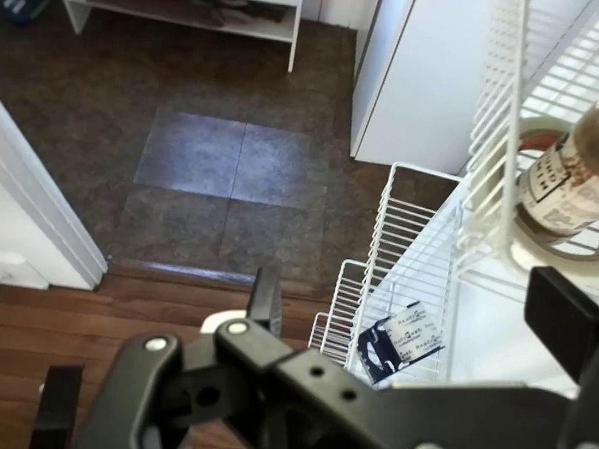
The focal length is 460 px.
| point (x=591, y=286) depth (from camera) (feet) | 0.9 |
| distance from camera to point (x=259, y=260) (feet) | 4.4 |
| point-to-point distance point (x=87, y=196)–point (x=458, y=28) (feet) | 3.6 |
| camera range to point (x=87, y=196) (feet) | 4.4 |
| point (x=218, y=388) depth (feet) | 0.4 |
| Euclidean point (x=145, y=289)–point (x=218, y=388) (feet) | 4.0 |
